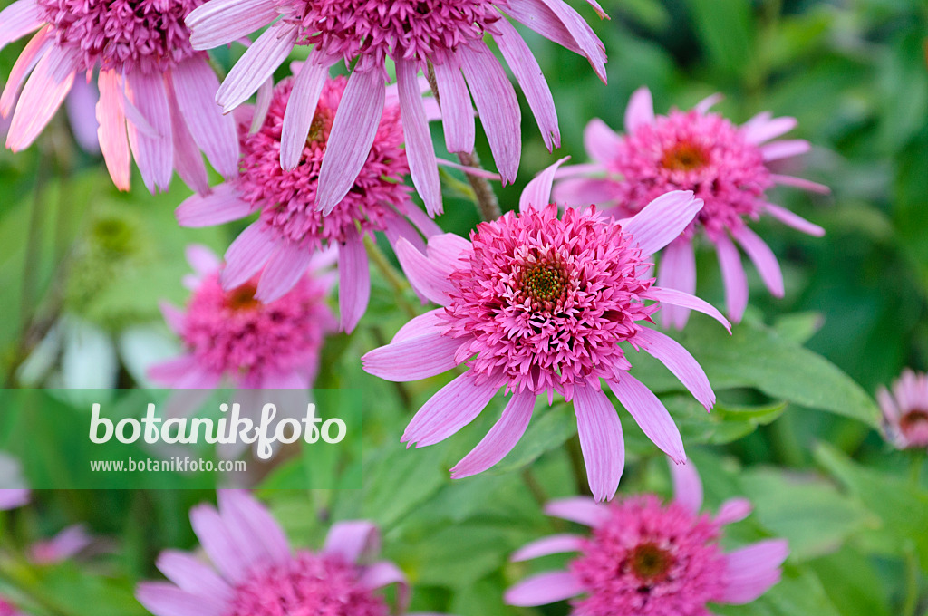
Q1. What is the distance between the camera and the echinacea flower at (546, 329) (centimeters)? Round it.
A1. I'd say 25 cm.

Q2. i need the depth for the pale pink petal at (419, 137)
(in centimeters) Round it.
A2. That's 26 cm.

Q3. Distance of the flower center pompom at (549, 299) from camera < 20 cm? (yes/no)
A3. no

